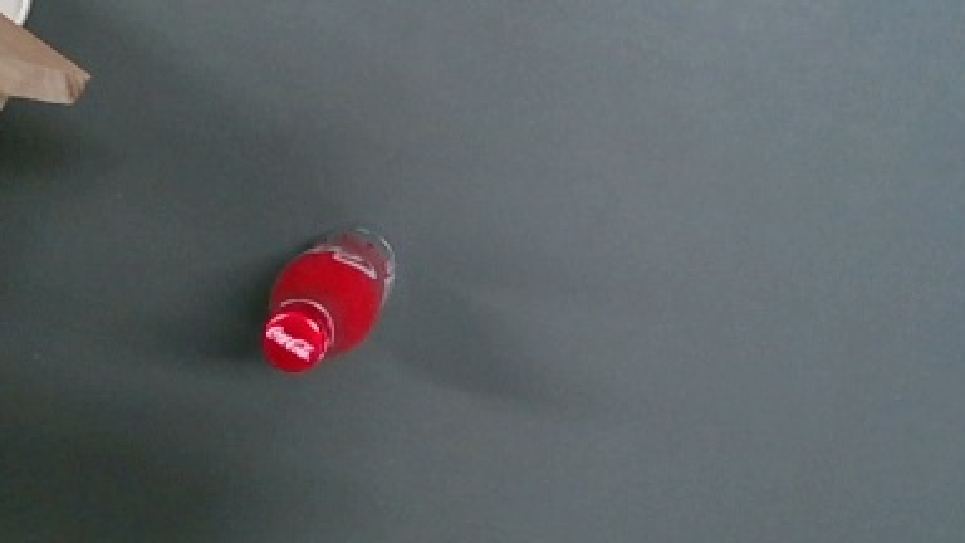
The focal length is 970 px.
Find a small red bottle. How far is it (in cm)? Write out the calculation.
Position in the image: (330, 292)
Opposite edges: (289, 263), (364, 337)
Apparent size = sqrt((364 - 289)**2 + (337 - 263)**2) = 105 px
True size ~ 5.5 cm
Distance = focal length * true size / apparent size = 970 * 5.5 / 105 = 50.8 cm
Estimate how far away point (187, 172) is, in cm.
58.2
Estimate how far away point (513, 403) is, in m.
0.604
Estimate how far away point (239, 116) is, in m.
0.578
